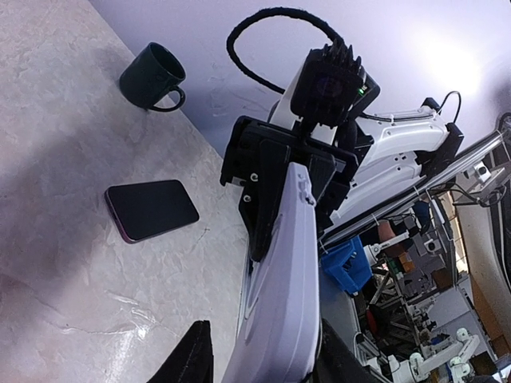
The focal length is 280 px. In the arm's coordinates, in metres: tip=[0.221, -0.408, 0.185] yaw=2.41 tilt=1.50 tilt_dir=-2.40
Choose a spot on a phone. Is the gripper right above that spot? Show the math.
Phone: at (149, 209)
Where the gripper would land: (77, 379)
Offset right in the image ≈ -0.001 m
Offset up in the image ≈ 0.217 m
Image right, in the arm's axes = (cos(yaw), sin(yaw)) = (cos(2.41), sin(2.41)) = (-0.744, 0.668)
Image up, in the arm's axes = (-sin(yaw), cos(yaw)) = (-0.668, -0.744)
Move = offset right × image right + offset up × image up = -0.001 × (-0.744, 0.668) + 0.217 × (-0.668, -0.744) = (-0.144, -0.162) m
Goal = tip + move = (0.221, -0.408) + (-0.144, -0.162) = (0.077, -0.570) m
Length of the move = √((-0.144)² + (-0.162)²) = 0.217 m
Lined up (within 0.02 m)? 0.217 ≥ 0.02, so no
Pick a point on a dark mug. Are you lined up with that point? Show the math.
Dark mug: at (155, 73)
Where the gripper would land: (77, 379)
Offset right in the image ≈ -0.125 m, after correcting for the viewing angle (in raw pixels, the point is right of the landing spot)
Offset up in the image ≈ 0.383 m
Image right, in the arm's axes = (cos(yaw), sin(yaw)) = (cos(2.41), sin(2.41)) = (-0.744, 0.668)
Image up, in the arm's axes = (-sin(yaw), cos(yaw)) = (-0.668, -0.744)
Move = offset right × image right + offset up × image up = -0.125 × (-0.744, 0.668) + 0.383 × (-0.668, -0.744) = (-0.163, -0.368) m
Goal = tip + move = (0.221, -0.408) + (-0.163, -0.368) = (0.058, -0.776) m
Length of the move = √((-0.163)² + (-0.368)²) = 0.402 m
Lined up (within 0.02 m)? 0.402 ≥ 0.02, so no
